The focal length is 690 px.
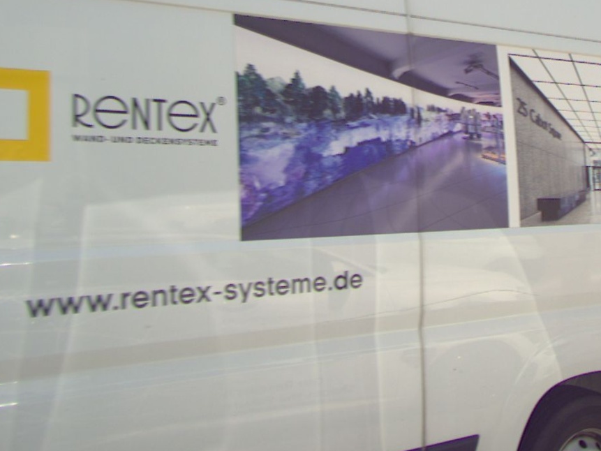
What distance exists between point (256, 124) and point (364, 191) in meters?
0.40

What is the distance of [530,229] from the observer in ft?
8.20

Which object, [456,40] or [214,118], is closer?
[214,118]

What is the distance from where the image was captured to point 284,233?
2138 mm

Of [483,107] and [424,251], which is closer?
[424,251]

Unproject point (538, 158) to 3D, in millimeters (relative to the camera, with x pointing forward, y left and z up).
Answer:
(2528, -910, 245)

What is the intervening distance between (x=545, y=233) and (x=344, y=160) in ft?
2.86

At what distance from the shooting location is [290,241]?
2.13 metres

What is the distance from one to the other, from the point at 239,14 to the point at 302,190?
0.55 m

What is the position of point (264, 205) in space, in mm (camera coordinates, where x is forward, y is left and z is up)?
(2113, 105, 58)

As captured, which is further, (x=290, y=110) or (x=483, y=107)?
(x=483, y=107)

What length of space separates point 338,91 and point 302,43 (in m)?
0.19

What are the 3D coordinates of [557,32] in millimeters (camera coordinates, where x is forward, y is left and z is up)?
(2595, -1024, 740)

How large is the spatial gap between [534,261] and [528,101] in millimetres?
584

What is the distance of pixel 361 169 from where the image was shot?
2.25m

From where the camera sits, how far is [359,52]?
7.40 ft

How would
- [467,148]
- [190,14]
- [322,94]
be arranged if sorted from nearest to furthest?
1. [190,14]
2. [322,94]
3. [467,148]

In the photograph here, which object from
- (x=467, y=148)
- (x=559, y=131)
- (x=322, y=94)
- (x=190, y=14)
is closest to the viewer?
(x=190, y=14)

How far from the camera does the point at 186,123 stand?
2.05 m

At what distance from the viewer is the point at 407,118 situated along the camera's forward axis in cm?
230

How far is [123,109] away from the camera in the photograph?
2.00 m

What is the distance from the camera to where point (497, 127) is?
246 centimetres

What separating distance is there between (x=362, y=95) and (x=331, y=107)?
4.6 inches
